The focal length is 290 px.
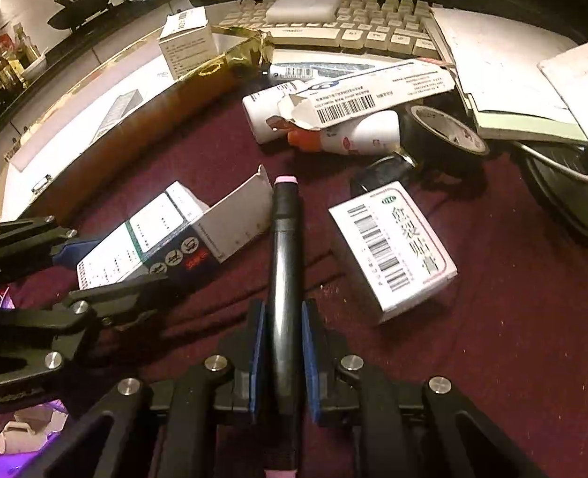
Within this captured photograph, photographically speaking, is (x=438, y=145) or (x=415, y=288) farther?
(x=438, y=145)

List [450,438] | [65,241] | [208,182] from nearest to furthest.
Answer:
[450,438] → [65,241] → [208,182]

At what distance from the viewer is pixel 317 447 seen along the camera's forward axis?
94 millimetres

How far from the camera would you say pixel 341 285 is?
0.427 feet

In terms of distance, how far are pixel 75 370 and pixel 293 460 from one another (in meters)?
0.087

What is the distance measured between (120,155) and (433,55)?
0.911ft

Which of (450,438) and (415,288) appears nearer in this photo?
(450,438)

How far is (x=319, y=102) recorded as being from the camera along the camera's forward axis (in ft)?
0.466

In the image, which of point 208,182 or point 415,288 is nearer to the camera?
point 415,288

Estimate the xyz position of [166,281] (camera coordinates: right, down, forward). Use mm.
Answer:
(-57, 19, 121)

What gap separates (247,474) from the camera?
3.56 inches

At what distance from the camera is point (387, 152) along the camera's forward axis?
154 mm

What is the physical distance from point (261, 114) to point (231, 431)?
171 millimetres

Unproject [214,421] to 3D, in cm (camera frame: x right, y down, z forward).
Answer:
(-2.0, 4.8, 6.3)

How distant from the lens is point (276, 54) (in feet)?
0.832

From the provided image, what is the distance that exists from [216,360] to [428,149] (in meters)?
0.137

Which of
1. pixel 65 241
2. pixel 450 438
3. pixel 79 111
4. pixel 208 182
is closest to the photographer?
pixel 450 438

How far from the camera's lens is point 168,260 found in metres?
0.123

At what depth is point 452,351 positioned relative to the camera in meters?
0.104

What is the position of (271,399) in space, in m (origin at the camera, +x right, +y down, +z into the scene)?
(-0.008, 0.060, 0.097)

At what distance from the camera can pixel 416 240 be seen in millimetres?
99

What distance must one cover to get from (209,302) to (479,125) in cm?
18.8

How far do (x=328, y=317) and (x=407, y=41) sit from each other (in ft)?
0.797
